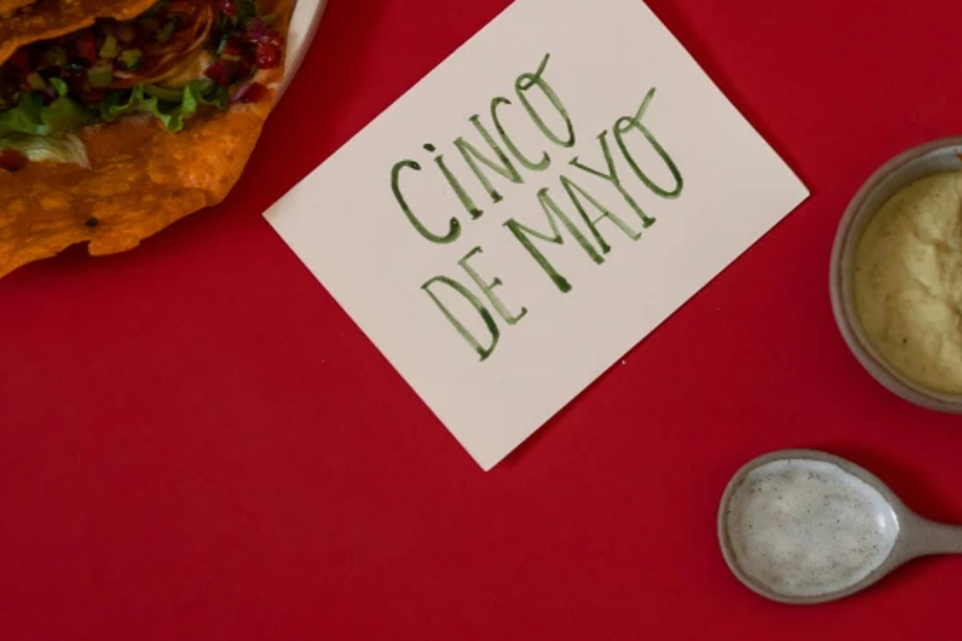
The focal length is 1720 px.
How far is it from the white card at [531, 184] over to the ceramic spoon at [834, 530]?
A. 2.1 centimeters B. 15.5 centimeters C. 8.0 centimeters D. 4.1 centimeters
B. 15.5 centimeters
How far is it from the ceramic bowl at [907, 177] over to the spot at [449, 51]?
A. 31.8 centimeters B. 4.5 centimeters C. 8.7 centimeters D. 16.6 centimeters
D. 16.6 centimeters
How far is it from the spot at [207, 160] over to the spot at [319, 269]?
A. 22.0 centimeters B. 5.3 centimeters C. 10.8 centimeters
B. 5.3 centimeters
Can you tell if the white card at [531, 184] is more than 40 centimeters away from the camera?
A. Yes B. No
A. Yes
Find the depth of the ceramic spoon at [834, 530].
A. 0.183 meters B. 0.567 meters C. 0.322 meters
B. 0.567 meters
